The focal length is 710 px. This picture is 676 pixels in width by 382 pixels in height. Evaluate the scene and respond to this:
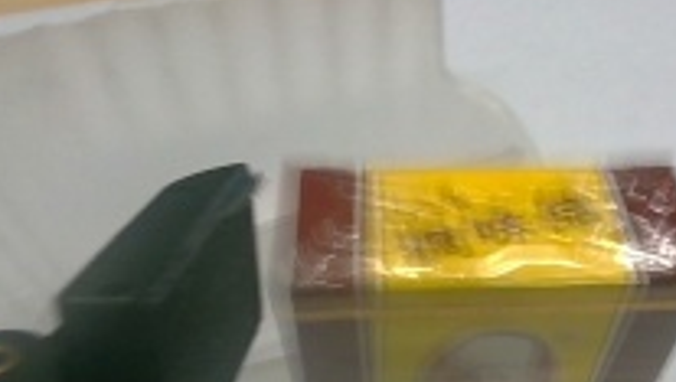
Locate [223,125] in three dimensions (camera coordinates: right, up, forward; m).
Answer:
(-0.033, 0.019, 0.220)

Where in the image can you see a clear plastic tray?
[171,89]

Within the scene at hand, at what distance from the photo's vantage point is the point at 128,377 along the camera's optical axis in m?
0.07

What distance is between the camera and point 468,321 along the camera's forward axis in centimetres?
9.5

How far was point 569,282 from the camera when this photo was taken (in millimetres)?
93

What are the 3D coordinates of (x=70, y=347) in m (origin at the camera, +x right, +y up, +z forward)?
(-0.027, -0.016, 0.075)

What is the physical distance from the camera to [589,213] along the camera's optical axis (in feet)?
0.30

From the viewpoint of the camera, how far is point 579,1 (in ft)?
1.10

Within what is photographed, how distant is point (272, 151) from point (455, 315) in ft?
0.49

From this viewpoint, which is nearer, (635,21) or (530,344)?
(530,344)

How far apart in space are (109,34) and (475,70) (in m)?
0.16

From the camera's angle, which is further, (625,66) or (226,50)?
(625,66)

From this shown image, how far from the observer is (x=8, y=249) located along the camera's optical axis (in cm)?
19.3

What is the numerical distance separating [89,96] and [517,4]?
0.21 m

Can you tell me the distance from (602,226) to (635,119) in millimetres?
218

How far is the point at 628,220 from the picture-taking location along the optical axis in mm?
90

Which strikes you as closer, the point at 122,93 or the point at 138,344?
the point at 138,344

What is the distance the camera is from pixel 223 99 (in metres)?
0.21
